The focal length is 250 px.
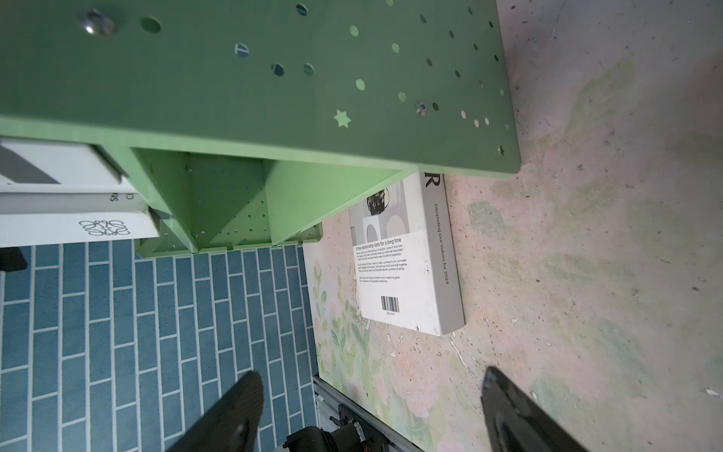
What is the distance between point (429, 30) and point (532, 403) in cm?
21.2

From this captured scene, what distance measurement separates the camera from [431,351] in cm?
34.6

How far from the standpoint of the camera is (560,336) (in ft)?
0.70

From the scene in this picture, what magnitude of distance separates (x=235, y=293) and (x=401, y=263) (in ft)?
2.00

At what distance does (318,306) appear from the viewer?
2.365 ft

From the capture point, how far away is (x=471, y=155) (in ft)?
0.63

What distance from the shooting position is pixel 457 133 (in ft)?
0.61

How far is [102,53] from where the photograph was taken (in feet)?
0.28

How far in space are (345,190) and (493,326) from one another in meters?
0.20

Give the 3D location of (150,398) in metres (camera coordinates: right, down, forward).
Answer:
(-0.517, 0.359, 0.606)

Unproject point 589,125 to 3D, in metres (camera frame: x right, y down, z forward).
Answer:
(0.164, -0.078, 0.189)

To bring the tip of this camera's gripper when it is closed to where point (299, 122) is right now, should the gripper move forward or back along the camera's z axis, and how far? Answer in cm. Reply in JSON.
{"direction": "forward", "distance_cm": 2.7}

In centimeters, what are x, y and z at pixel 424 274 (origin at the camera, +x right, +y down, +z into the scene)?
(6.4, 4.0, 28.6)

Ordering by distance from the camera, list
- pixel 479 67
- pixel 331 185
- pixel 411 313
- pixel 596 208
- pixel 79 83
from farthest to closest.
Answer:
pixel 411 313
pixel 331 185
pixel 479 67
pixel 596 208
pixel 79 83

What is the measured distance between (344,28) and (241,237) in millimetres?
503

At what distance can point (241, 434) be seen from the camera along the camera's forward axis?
80 millimetres

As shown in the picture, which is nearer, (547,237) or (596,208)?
(596,208)

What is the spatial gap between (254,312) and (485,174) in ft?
2.43

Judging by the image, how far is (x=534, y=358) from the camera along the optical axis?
233 mm

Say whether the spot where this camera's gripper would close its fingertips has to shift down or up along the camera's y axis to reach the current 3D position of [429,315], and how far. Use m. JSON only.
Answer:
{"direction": "down", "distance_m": 0.031}

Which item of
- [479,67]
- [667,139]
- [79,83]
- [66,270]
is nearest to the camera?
[79,83]

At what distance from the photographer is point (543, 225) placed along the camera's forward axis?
0.718 feet

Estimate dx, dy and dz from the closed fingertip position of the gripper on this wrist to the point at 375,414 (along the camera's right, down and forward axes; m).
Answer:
(0.016, 0.265, 0.391)

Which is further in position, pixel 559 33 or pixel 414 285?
pixel 414 285

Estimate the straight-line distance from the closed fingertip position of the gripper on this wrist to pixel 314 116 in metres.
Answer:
0.11

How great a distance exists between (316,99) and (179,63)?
5.5 cm

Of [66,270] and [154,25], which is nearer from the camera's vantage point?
[154,25]
